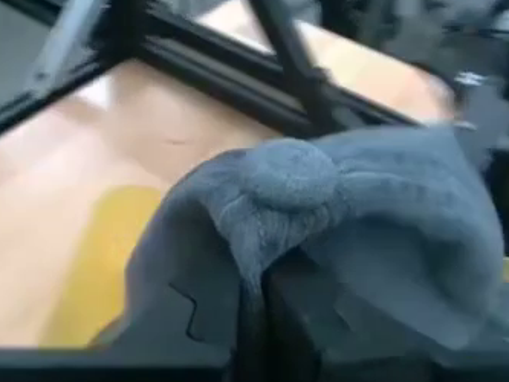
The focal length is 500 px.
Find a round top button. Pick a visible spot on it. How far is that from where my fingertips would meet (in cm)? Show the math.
Where the fingertips would meet: at (231, 251), depth ≈ 10.9 cm
Round top button: at (288, 168), depth ≈ 9.2 cm
Ahead = object depth - fingertip depth = 9.2 - 10.9 = -1.7 cm
Right of the fingertips ≈ 0.9 cm
Down from the fingertips ≈ -1.8 cm
Distance = √(ahead² + right² + down²) = √((-1.7)² + 0.9² + (-1.8)²) = 2.6 cm
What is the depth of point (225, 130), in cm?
43.3
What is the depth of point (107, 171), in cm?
39.0
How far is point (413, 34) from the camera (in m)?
2.01
